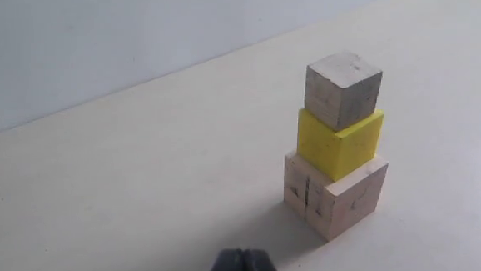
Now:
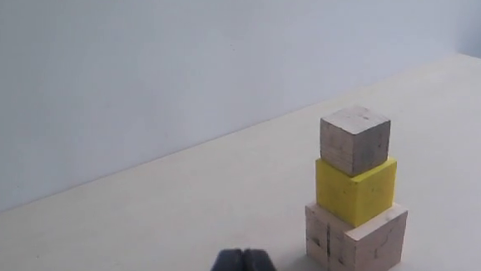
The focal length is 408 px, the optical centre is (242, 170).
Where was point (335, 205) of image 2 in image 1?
[316, 158]
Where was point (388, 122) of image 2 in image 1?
[379, 73]
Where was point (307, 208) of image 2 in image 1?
[287, 157]
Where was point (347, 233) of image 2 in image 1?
[327, 187]
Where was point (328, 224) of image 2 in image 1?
[308, 176]
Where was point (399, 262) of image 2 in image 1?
[373, 210]
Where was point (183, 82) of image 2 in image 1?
[152, 3]
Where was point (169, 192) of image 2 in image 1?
[139, 129]
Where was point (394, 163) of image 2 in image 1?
[381, 116]
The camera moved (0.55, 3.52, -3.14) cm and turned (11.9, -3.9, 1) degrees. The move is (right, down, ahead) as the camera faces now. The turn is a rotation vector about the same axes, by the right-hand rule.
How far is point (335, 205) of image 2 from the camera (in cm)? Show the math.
Same point in image 1: (316, 158)
Lens distortion: small
Corrected for the turn = (316, 158) rotated by (-11.9, 3.9, -1) degrees = (347, 242)
Disparity in y = 242 - 205 = 37 px
Pixels from centre = 242 - 170 = 72 px
Depth = (focal length * move down - pixels from centre * move ahead) / disparity = (408 * 3.52 - 72 * (-3.14)) / 37 = (1436.16 - (-226.08)) / 37 = 1662.24 / 37 = 44.9 cm
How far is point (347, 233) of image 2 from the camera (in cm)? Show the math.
Same point in image 1: (327, 187)
Lens distortion: small
Corrected for the turn = (327, 187) rotated by (-11.9, 3.9, -1) degrees = (361, 273)
Disparity in y = 273 - 233 = 40 px
Pixels from centre = 273 - 170 = 103 px
Depth = (focal length * move down - pixels from centre * move ahead) / disparity = (408 * 3.52 - 103 * (-3.14)) / 40 = (1436.16 - (-323.42)) / 40 = 1759.58 / 40 = 44.0 cm
